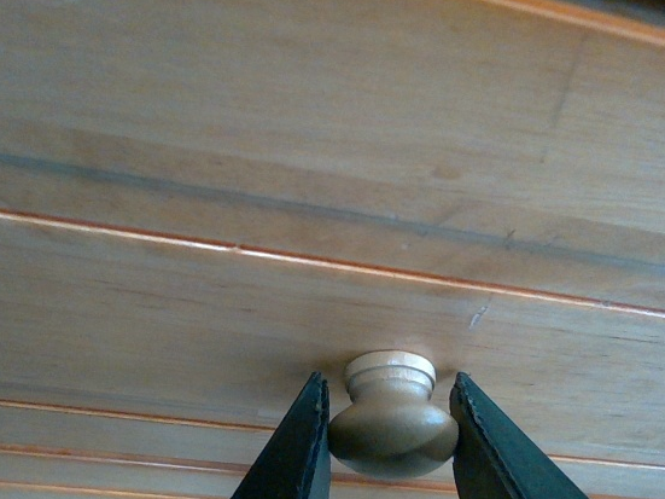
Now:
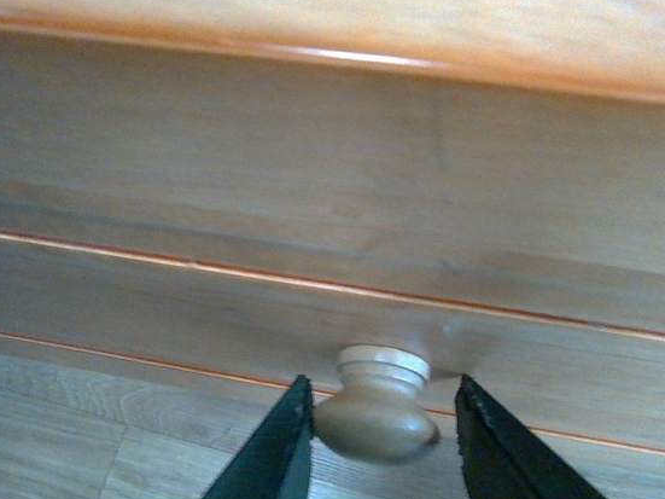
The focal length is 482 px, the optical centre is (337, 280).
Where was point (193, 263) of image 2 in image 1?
moved
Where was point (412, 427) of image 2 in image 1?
moved
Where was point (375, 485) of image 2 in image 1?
out of view
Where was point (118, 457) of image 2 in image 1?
out of view
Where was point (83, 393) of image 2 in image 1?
out of view
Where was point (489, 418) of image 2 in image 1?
on the gripper
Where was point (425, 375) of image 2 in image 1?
moved
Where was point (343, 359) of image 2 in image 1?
moved
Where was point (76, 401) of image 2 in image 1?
out of view
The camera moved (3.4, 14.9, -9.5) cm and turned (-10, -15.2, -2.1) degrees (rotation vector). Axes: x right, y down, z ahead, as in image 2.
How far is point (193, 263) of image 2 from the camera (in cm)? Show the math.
Same point in image 1: it moved, so can't triangulate
Depth by eye ~ 7.6 cm
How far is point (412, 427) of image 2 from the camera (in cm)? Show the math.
Same point in image 1: it moved, so can't triangulate
Depth by eye ~ 8.4 cm
